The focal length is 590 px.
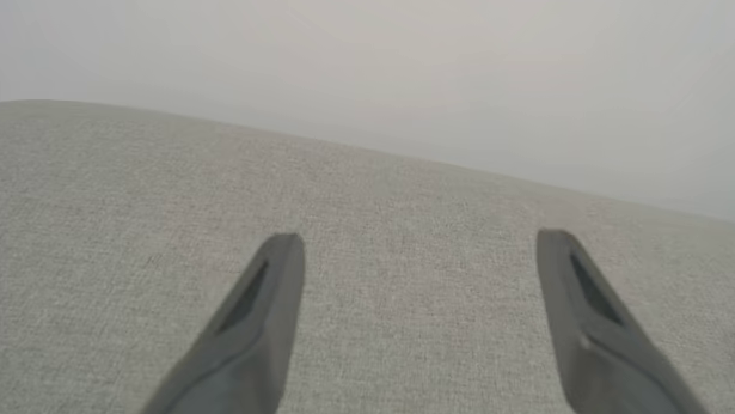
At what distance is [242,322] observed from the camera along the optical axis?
8.7cm

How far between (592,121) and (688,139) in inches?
4.50

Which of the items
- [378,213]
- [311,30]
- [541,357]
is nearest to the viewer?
[541,357]

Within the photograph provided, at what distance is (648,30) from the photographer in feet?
1.761

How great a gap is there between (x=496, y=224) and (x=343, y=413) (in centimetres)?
15.9

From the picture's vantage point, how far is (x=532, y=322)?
286 millimetres

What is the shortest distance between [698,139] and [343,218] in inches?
18.16

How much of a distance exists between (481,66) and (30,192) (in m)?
0.395

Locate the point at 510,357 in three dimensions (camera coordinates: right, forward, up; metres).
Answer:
(0.065, 0.268, -0.068)

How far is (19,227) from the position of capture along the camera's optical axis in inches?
12.07

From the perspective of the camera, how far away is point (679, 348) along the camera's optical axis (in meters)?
0.281

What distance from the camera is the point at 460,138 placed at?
23.94 inches

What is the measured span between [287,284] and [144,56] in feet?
1.789

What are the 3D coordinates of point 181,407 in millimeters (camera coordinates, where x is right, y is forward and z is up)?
(-22, 75, -24)

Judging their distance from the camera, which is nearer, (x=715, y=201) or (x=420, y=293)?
(x=420, y=293)

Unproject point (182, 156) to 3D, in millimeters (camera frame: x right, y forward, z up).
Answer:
(-115, 379, 32)

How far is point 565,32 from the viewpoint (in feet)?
1.777

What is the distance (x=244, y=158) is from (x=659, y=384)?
0.342 meters

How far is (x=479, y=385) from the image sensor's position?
0.254m

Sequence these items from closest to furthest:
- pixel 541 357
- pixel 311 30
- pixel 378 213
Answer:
1. pixel 541 357
2. pixel 378 213
3. pixel 311 30

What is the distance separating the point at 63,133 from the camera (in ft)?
1.286

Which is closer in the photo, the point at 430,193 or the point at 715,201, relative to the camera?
the point at 430,193
